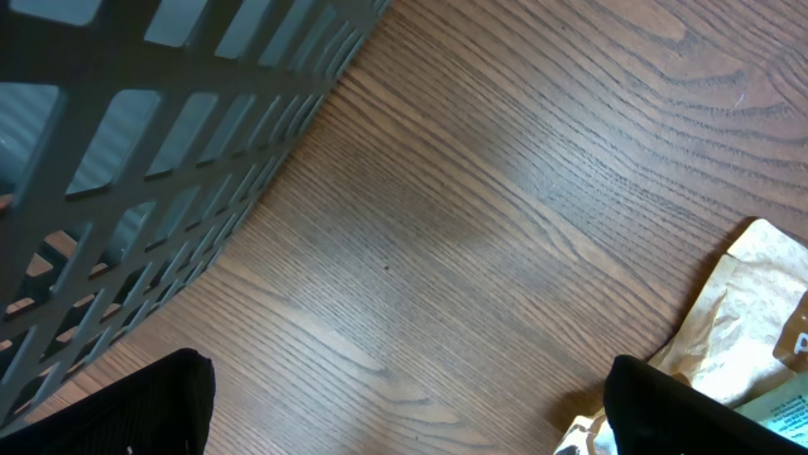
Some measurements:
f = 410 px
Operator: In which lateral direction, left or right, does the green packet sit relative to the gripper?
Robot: right
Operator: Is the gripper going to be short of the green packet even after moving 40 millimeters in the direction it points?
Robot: Yes.
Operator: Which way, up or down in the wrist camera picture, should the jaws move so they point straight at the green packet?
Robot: down
